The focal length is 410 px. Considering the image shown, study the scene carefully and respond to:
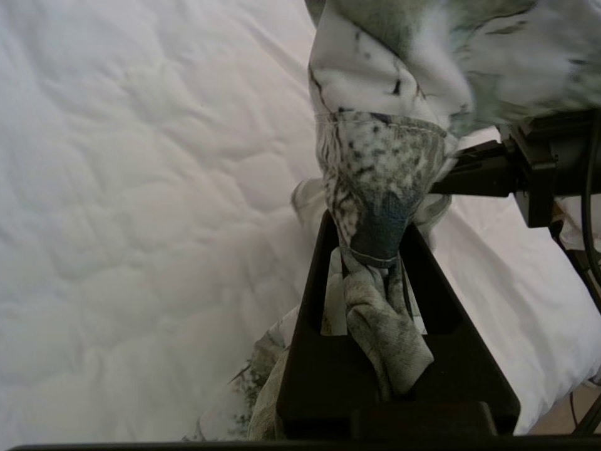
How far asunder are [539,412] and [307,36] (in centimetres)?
57.2

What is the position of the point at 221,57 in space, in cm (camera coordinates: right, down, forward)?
(-9.0, -19.6, 48.3)

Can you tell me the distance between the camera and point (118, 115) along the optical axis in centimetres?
41.9

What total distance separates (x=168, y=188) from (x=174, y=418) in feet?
0.70

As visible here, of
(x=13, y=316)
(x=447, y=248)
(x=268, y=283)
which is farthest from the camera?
(x=447, y=248)

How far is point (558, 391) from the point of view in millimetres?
517

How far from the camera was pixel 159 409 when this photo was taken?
1.174 feet

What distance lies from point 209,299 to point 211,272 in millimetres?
27

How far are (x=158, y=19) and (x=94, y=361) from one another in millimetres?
364

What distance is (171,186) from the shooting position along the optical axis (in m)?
0.41

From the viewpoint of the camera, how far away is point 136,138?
0.42 meters

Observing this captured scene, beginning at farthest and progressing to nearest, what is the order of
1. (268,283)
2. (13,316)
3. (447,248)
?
1. (447,248)
2. (268,283)
3. (13,316)

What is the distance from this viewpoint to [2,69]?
399mm

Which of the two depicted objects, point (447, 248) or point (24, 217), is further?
point (447, 248)

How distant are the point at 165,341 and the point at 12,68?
29.4cm

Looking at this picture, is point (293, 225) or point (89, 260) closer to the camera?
point (89, 260)

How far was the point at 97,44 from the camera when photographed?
0.43 meters

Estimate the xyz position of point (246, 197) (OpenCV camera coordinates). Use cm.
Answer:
(-5.7, -3.0, 43.9)

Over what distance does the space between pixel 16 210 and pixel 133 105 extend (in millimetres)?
147

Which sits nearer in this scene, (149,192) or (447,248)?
(149,192)

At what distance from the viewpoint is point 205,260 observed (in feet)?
1.34

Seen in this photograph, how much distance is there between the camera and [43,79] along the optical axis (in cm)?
40.7

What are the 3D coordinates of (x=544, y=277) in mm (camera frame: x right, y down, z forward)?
(346, 73, 549)
